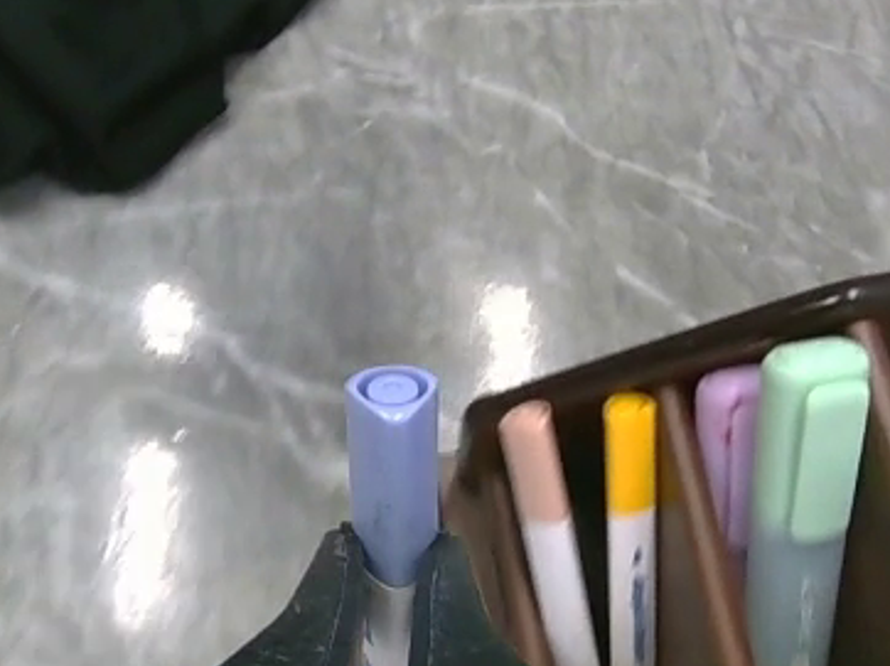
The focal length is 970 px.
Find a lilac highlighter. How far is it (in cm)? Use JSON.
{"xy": [726, 394], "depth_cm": 23.1}
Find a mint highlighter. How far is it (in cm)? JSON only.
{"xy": [815, 399], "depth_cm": 20.5}
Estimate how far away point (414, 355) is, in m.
0.358
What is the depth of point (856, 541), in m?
0.230
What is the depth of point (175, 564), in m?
0.336
